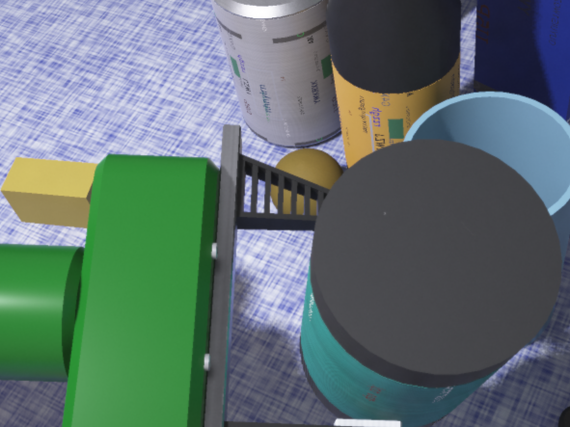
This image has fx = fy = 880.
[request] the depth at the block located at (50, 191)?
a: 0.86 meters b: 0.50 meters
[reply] b
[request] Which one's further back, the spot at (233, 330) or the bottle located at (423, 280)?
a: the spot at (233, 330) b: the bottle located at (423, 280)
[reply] a
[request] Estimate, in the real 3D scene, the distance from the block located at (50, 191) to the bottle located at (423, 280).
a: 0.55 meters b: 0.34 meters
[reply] b
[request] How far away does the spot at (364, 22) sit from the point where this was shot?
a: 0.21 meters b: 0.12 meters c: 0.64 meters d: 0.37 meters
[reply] d
